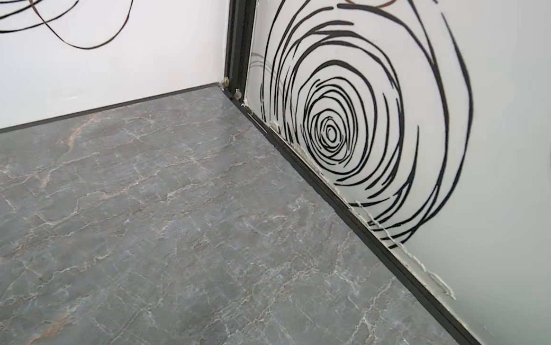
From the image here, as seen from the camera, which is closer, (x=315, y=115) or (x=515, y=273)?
(x=515, y=273)

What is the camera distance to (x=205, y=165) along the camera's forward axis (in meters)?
0.375

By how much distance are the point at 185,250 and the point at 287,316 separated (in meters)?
0.107

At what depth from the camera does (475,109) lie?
0.968ft

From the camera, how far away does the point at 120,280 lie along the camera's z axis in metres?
0.250

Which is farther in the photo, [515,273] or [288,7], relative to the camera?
[288,7]

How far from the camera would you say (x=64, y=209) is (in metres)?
0.289

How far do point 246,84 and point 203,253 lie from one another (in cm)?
34.6

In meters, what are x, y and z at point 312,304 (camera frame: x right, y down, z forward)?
(0.030, 0.106, 0.274)

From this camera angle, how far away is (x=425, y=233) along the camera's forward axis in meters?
0.348

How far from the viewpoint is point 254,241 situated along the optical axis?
1.011ft

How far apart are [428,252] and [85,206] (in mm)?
349

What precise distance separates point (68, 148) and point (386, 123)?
36.2cm

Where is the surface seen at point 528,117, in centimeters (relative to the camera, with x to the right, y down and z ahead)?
(17.7, -3.4, 26.9)

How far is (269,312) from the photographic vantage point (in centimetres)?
26.0

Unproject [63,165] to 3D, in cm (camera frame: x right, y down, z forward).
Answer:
(-24.4, -0.8, 33.1)

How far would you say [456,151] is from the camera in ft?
1.027

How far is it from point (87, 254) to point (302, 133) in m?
0.321

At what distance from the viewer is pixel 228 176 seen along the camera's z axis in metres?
0.367

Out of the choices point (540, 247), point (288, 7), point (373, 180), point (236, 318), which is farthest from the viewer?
point (288, 7)

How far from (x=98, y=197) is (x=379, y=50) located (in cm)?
32.0

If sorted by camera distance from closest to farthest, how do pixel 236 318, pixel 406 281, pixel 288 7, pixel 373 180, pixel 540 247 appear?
pixel 236 318, pixel 540 247, pixel 406 281, pixel 373 180, pixel 288 7

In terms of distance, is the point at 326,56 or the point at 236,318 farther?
the point at 326,56
